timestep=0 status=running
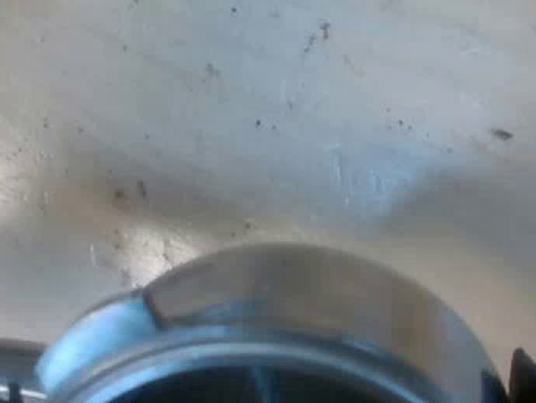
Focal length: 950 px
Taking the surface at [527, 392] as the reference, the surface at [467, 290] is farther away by 133 millimeters.
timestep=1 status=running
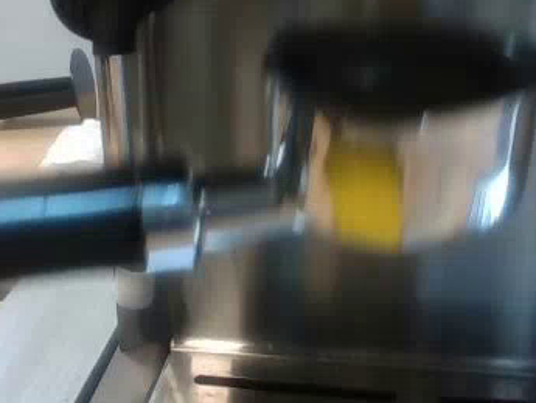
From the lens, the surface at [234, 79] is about 283 millimeters away.
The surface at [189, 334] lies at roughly 328 millimeters from the camera.
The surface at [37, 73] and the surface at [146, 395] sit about 525 millimeters from each other.
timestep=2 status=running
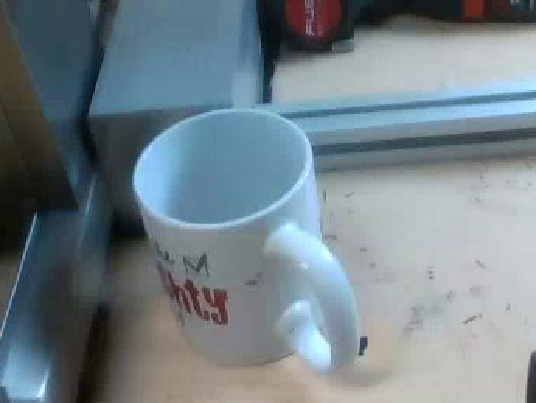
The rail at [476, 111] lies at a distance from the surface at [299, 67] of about 148 millimeters.
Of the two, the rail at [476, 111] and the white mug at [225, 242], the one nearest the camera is the white mug.
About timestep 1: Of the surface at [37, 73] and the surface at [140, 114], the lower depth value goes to the surface at [140, 114].
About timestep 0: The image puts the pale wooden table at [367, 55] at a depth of 246 millimeters.
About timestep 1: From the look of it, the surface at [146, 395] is 310 millimeters from the camera.
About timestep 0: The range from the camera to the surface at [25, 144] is 273 millimeters.
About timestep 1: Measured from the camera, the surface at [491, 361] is 311 millimeters away.
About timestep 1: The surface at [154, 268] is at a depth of 208 millimeters.
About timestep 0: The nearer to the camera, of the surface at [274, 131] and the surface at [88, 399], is the surface at [88, 399].
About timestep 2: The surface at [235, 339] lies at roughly 440 millimeters from the camera.
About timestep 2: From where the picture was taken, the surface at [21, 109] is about 444 millimeters away.
